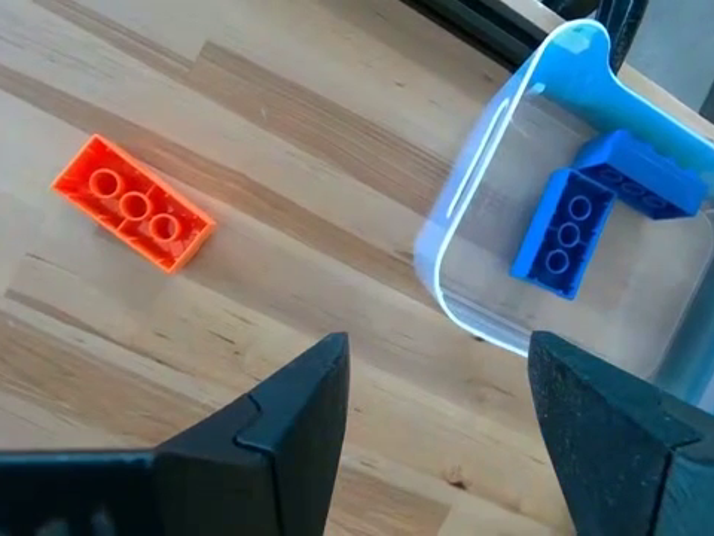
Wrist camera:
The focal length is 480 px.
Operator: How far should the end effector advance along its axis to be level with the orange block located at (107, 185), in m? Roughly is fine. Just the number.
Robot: 0.13
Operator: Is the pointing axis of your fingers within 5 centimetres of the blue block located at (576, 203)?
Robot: no
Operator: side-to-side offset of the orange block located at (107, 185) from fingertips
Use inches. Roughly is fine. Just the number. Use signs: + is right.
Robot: -6
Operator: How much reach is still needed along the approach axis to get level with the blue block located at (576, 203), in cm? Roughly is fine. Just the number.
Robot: 17
